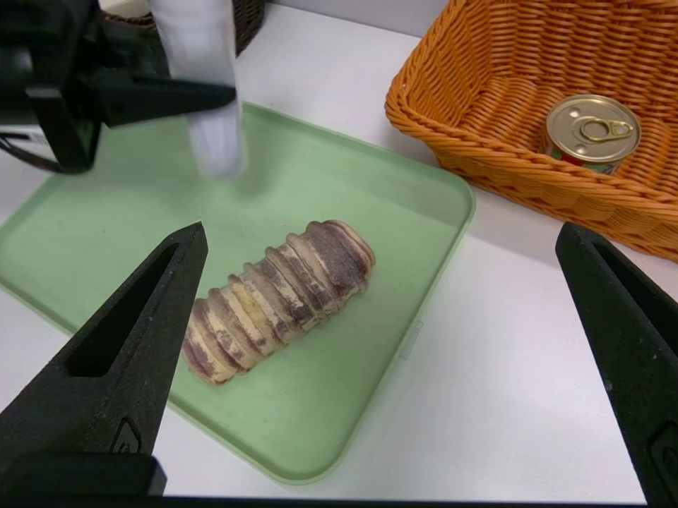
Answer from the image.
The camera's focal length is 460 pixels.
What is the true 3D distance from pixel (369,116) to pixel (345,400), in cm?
27.0 centimetres
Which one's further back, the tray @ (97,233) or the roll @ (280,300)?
the tray
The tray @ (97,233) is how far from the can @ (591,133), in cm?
42.3 centimetres
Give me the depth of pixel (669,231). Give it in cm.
29.0 centimetres
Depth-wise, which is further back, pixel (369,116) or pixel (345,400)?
pixel (369,116)
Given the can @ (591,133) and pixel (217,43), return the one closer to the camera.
pixel (217,43)
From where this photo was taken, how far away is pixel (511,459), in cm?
28.5 centimetres
